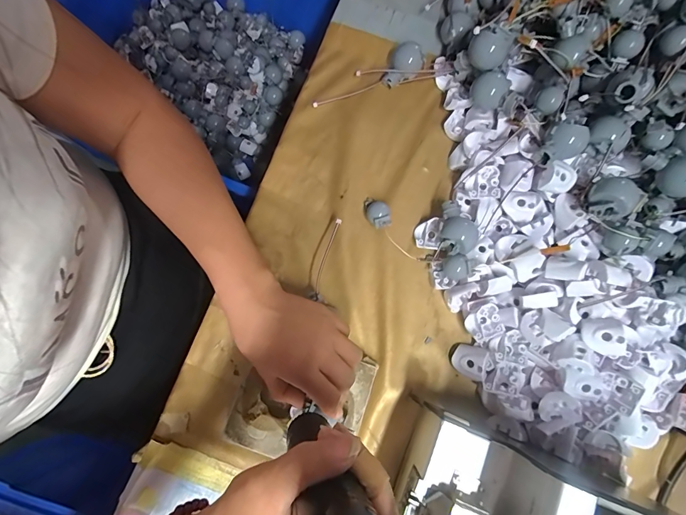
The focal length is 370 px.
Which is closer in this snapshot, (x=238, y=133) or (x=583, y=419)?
(x=583, y=419)

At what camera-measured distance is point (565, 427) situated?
33.2 centimetres

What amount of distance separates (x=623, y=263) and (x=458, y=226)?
150 mm

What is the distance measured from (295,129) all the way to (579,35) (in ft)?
1.003

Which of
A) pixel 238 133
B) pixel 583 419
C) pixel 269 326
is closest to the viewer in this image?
pixel 269 326

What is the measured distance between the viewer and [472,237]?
14.07 inches

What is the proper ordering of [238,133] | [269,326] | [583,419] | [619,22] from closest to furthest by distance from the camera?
1. [269,326]
2. [583,419]
3. [619,22]
4. [238,133]

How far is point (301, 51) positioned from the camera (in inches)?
31.62

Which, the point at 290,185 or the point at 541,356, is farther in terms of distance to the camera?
the point at 290,185

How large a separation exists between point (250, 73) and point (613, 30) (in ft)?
2.030

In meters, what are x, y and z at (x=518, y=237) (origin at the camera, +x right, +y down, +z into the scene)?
(0.175, -0.020, 0.374)

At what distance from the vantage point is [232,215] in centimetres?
32.8

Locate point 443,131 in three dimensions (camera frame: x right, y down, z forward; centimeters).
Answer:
(11.4, -14.3, 42.6)

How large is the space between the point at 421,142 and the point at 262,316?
267 mm

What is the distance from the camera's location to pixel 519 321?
1.161ft

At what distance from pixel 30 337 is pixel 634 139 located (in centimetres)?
53.4

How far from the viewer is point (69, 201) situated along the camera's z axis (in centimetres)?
23.7

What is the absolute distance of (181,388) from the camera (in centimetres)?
36.7

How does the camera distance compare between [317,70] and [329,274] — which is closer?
[329,274]

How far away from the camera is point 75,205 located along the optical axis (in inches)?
9.51

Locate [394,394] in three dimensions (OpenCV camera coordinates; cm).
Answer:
(5.0, 13.2, 36.2)

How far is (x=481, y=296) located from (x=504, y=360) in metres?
0.063

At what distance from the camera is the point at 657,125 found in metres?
0.353
